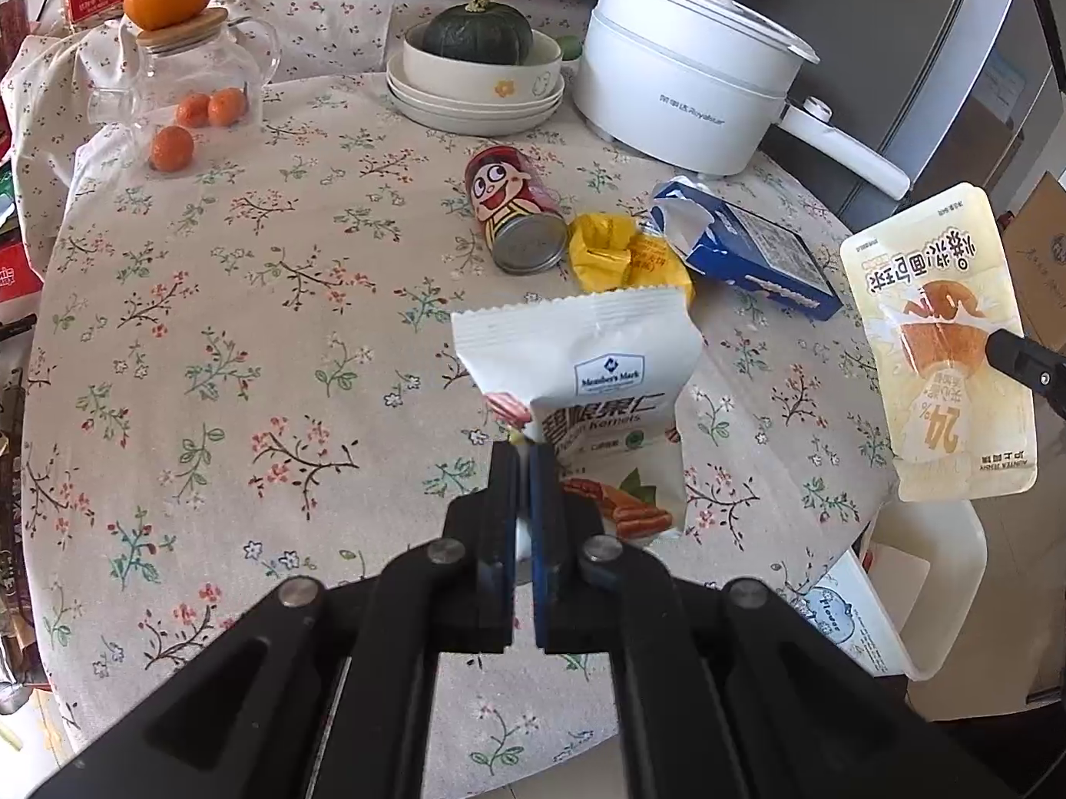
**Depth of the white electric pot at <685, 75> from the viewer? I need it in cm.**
The camera is 35cm from the white electric pot at <685, 75>.

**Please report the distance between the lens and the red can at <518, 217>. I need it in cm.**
Looks like 27cm.

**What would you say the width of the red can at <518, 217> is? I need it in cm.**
Something like 5cm.

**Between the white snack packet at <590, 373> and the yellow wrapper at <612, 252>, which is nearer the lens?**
That's the white snack packet.

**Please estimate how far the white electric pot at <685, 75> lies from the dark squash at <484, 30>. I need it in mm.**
About 180mm.

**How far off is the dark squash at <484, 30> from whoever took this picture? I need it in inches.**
The camera is 14in from the dark squash at <484, 30>.

